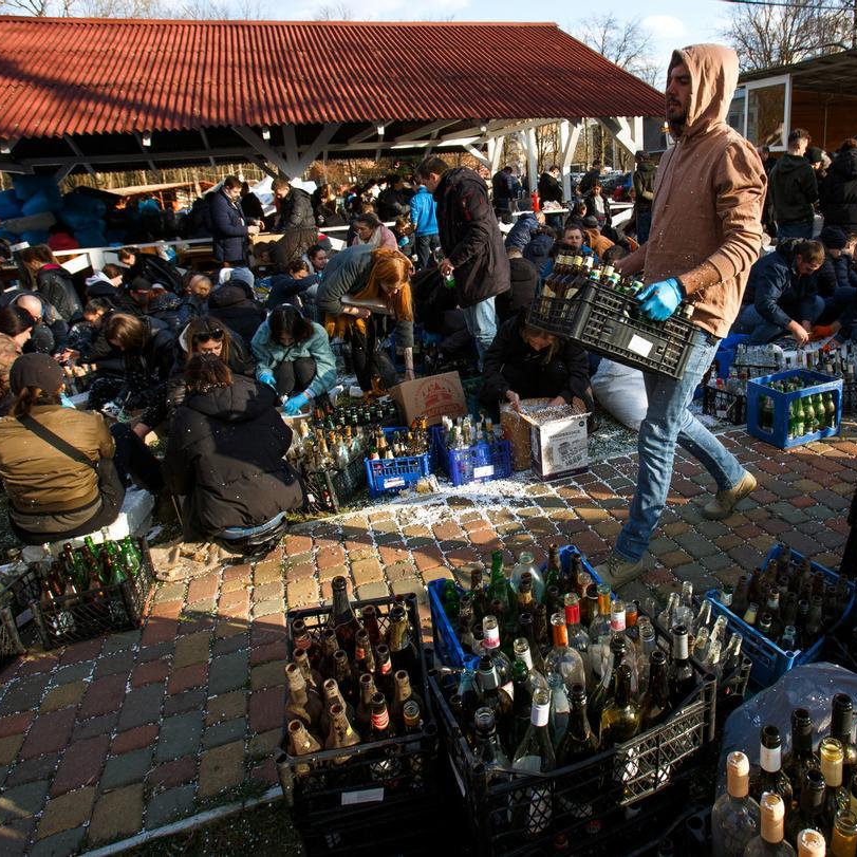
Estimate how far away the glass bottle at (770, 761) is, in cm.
194.1
